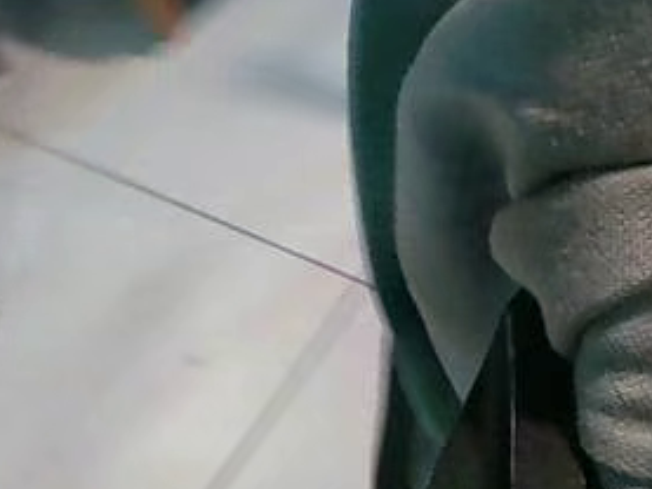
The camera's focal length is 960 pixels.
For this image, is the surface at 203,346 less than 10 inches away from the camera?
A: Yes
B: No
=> B
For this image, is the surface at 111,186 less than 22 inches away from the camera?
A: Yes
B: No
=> B
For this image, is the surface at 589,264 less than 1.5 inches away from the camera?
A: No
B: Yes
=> A
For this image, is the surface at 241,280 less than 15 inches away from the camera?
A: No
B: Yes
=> A
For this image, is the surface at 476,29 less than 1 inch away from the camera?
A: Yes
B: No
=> B
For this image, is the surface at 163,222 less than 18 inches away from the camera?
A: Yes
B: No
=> B
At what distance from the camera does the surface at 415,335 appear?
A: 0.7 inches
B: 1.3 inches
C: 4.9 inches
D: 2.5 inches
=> C
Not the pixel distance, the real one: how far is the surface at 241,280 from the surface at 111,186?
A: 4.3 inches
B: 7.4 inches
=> B
